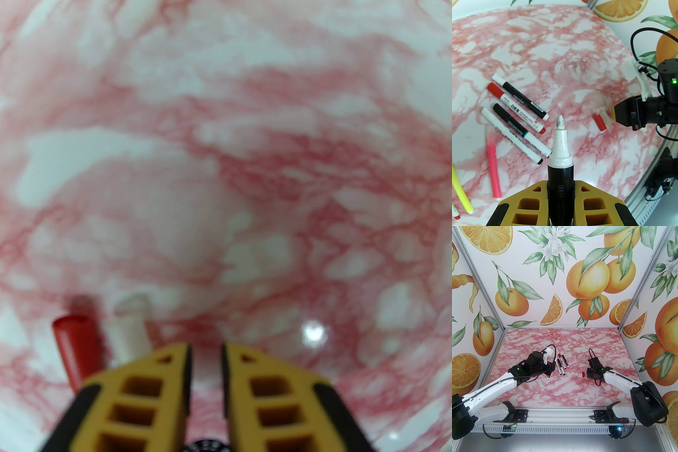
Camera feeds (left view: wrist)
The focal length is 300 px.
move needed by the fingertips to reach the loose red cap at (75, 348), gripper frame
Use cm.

left 5.3 cm, down 0.5 cm and forward 0.3 cm

